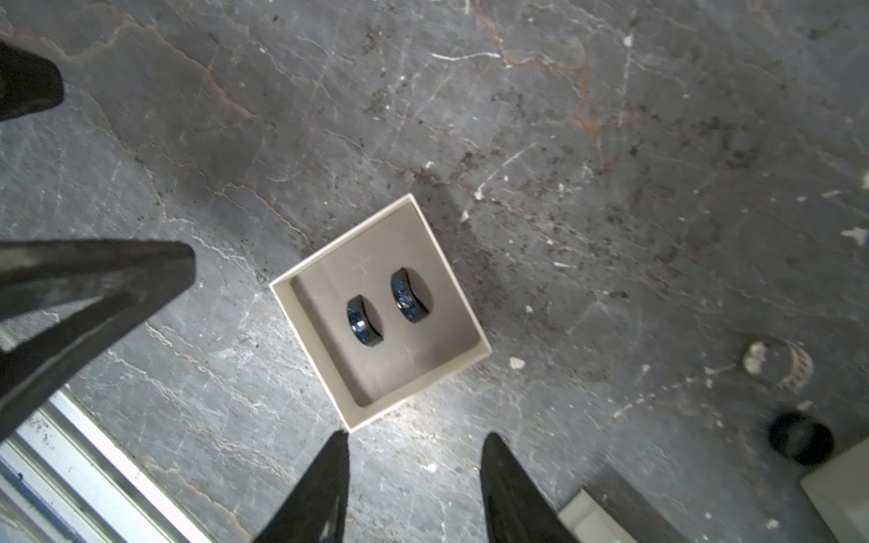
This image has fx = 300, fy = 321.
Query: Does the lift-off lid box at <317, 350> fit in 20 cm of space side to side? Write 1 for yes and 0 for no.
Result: 1
